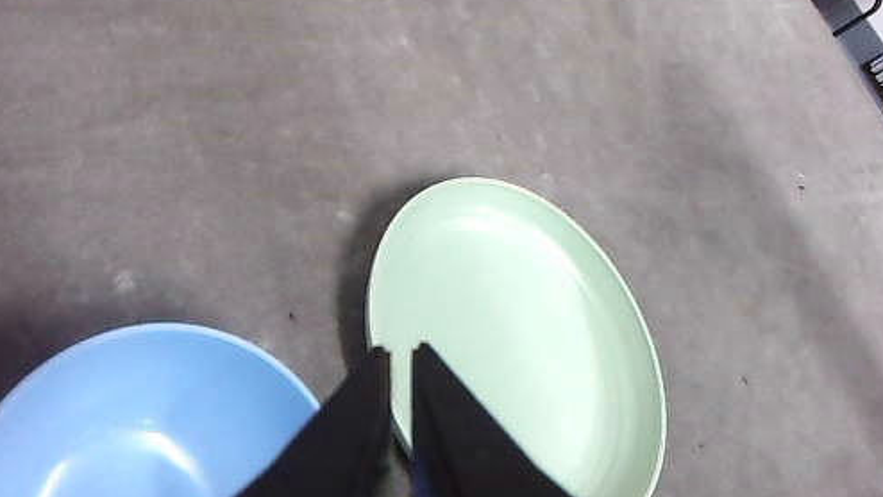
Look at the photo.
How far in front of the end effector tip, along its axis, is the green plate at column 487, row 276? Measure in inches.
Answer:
12.5 inches.
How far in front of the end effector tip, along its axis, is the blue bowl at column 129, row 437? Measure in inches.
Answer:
6.4 inches.
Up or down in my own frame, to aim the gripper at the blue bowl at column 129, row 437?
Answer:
Down.
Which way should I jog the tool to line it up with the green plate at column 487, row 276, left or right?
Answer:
Right.
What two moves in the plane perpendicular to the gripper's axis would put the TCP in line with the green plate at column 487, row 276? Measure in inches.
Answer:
1.9 inches to the right, then 5.9 inches down.
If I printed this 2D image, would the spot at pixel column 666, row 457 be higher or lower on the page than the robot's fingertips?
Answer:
Lower.
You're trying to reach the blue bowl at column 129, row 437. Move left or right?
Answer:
Left.
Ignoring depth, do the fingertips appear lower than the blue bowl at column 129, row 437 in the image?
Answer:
No.
